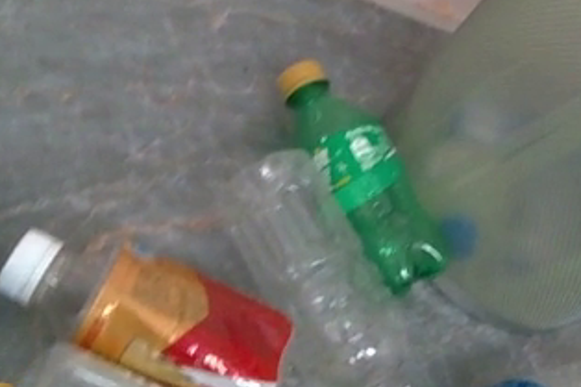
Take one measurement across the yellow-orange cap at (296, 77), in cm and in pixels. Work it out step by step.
True size ≈ 3.1 cm
Edges: (277, 88), (320, 66)
Apparent size = √((320 − 277)² + (88 − 66)²) = 48 px
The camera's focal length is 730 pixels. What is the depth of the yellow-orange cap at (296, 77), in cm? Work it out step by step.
Depth = focal length × true size ÷ apparent size = 730 × 3.1 ÷ 48 = 47.1 cm
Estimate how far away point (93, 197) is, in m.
0.394
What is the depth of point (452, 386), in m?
0.453
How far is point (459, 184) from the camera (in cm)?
43.9
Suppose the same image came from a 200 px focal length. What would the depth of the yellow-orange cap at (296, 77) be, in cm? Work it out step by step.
Depth = focal length × true size ÷ apparent size = 200 × 3.1 ÷ 48 = 12.9 cm
